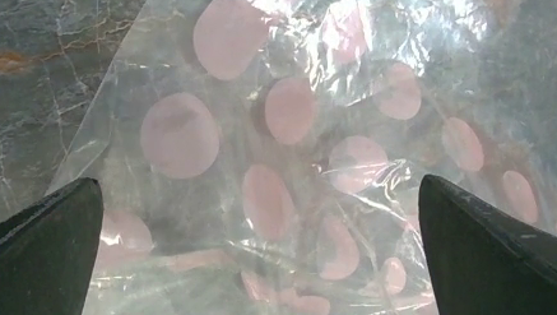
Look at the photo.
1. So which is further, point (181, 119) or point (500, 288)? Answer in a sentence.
I think point (181, 119).
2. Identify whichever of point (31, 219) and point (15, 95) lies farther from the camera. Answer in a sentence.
That's point (15, 95).
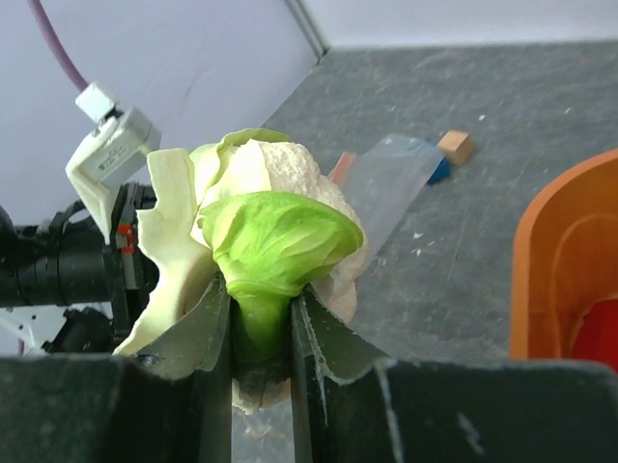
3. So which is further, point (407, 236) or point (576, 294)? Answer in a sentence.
I think point (407, 236).
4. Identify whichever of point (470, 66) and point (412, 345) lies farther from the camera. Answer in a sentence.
That's point (470, 66).
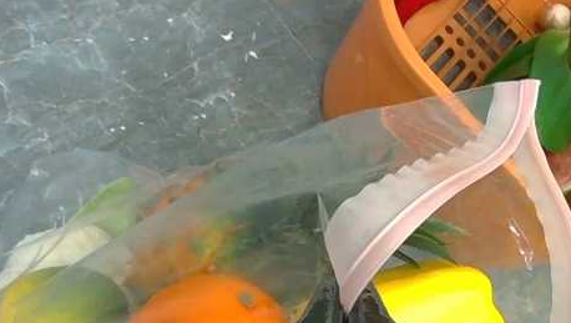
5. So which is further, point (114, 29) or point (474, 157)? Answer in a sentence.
I think point (114, 29).
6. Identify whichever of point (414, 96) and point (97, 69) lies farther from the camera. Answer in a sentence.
That's point (97, 69).
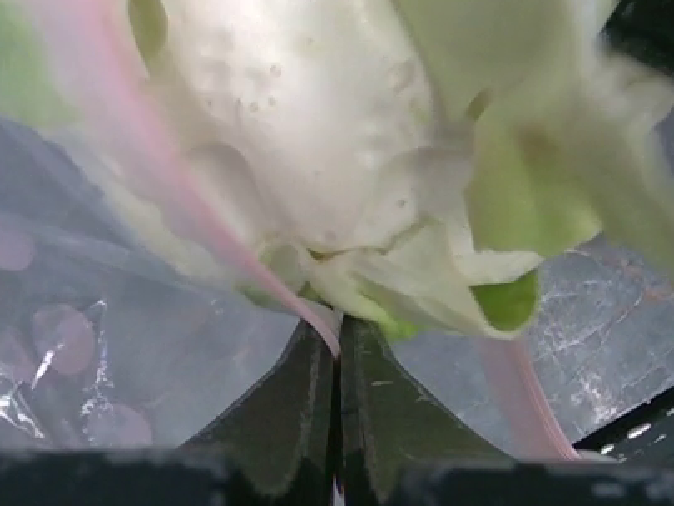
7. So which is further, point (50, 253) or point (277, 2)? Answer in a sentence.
I think point (50, 253).
